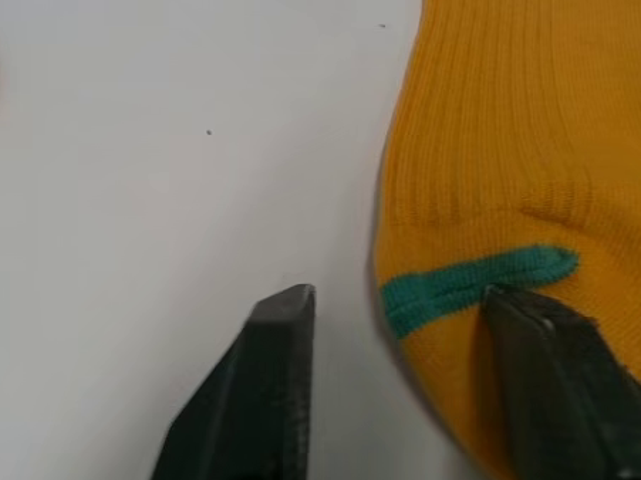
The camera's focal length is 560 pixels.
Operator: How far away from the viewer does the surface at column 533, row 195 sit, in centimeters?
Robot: 10.1
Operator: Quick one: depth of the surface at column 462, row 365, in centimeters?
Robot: 9.1
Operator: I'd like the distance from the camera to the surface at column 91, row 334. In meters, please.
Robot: 0.099
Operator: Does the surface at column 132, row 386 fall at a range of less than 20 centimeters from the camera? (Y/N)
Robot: Y
